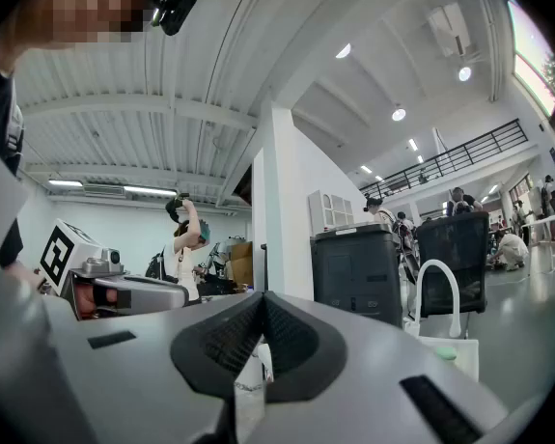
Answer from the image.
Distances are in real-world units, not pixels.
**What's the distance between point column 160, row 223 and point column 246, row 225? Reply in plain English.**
Measured in 3D, the distance from point column 160, row 223 to point column 246, row 225 is 2.56 metres.

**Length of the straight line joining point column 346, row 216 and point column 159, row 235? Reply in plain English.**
The vector from point column 346, row 216 to point column 159, row 235 has a length of 4.64 metres.

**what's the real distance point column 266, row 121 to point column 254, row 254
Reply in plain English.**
The estimated distance from point column 254, row 254 to point column 266, row 121 is 1.52 metres.

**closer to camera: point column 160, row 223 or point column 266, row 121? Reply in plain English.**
Between point column 160, row 223 and point column 266, row 121, the lens is nearest to point column 266, row 121.

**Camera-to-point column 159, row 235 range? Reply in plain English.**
Along the camera's viewing axis, point column 159, row 235 is 3.38 metres out.

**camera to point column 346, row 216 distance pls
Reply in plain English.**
From the viewpoint of this photo, point column 346, row 216 is 2.54 metres away.

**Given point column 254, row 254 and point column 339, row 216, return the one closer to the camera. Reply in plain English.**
In the comparison between point column 254, row 254 and point column 339, row 216, the closer to the camera is point column 254, row 254.

